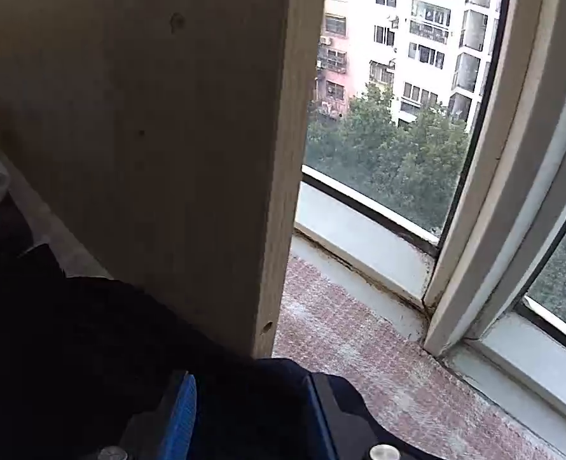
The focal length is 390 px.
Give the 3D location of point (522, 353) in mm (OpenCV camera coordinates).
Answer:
(160, 74, 212)

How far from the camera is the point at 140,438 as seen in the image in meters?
0.072

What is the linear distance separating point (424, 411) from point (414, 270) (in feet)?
0.337

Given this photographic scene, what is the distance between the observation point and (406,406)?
0.201 meters

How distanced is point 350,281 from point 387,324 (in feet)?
0.134

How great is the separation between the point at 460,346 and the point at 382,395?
0.207ft

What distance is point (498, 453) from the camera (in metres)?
0.173

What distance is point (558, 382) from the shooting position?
0.194 m

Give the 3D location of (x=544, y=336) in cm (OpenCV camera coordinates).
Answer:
(18.5, 6.6, 22.0)

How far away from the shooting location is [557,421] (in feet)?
0.593

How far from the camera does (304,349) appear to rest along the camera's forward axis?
0.230 metres

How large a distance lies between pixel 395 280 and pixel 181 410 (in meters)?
0.203

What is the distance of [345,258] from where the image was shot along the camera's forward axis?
0.282 metres

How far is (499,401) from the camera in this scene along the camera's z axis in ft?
0.647

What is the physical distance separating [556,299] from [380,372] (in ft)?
0.513

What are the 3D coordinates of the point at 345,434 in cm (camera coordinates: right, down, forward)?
(1.5, 4.5, 7.8)

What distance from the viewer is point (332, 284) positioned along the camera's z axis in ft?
0.863
